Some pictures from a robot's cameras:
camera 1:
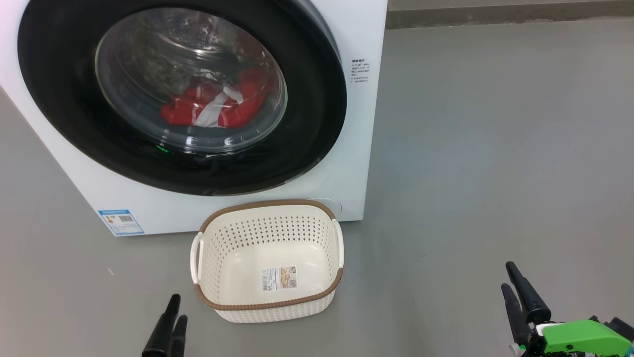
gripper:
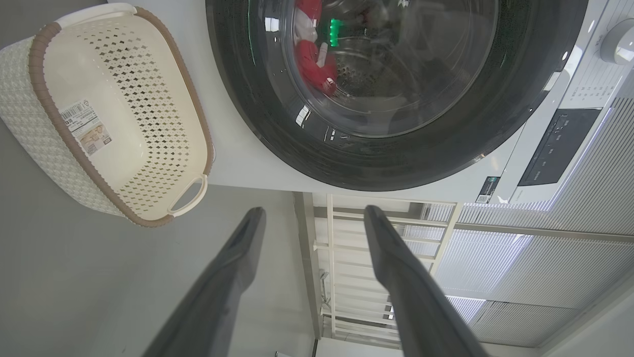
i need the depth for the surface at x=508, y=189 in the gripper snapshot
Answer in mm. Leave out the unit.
477
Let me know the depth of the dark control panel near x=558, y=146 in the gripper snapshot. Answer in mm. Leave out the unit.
414
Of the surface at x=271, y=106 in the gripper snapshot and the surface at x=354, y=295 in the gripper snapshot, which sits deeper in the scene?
surface at x=354, y=295 in the gripper snapshot
